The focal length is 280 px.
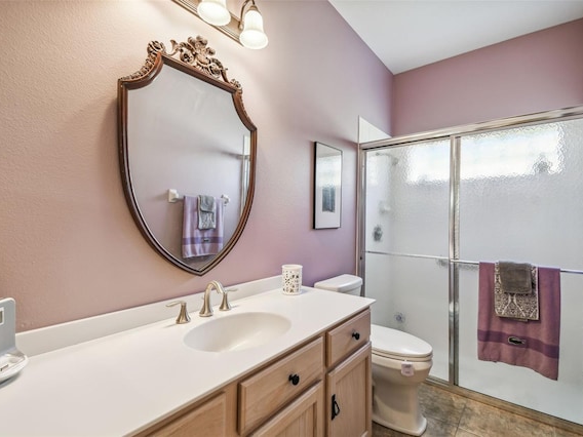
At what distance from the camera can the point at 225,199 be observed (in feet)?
4.46

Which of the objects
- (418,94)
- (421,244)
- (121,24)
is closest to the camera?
(121,24)

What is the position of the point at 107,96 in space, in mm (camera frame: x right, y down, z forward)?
(-627, -415, 998)

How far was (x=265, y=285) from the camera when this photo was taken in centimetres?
155

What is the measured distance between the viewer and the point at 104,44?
990mm

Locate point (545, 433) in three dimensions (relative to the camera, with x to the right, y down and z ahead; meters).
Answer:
(1.49, 1.26, 1.61)

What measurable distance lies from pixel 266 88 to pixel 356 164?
3.72ft

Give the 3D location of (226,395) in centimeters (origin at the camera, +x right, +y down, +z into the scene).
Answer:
(-17, 45, 74)

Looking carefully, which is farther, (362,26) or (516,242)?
(362,26)

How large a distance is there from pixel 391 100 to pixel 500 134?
52.4 inches

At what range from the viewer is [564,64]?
2.13 metres

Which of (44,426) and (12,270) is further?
(12,270)

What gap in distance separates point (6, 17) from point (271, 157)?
1.06m

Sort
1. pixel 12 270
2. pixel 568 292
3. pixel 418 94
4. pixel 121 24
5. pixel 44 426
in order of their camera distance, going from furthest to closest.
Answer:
pixel 418 94
pixel 568 292
pixel 121 24
pixel 12 270
pixel 44 426

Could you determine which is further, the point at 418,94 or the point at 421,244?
the point at 418,94

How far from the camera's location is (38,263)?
0.87 meters

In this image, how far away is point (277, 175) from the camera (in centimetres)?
165

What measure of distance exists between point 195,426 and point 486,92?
310cm

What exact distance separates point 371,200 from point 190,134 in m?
1.68

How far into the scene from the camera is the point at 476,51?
2493mm

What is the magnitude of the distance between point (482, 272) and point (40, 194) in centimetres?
224

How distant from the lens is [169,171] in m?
1.17

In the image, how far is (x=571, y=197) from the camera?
166cm
